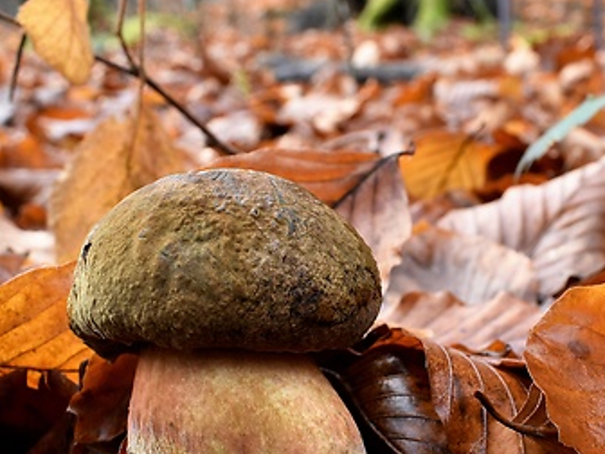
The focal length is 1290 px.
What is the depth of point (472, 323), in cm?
37.4
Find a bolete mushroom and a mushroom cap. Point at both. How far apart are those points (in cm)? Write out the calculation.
Bolete mushroom: pixel (227, 364), depth ~ 29.0 cm
Mushroom cap: pixel (224, 271), depth ~ 27.2 cm
Offset across the image ~ 2.0 cm
Depth offset = 29.0 - 27.2 = 1.8 cm
Straight-line distance = sqrt(offset across the image**2 + depth offset**2) = sqrt(2.0**2 + 1.8**2) = 2.7 cm
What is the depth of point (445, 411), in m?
0.31
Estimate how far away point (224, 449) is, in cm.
28.3
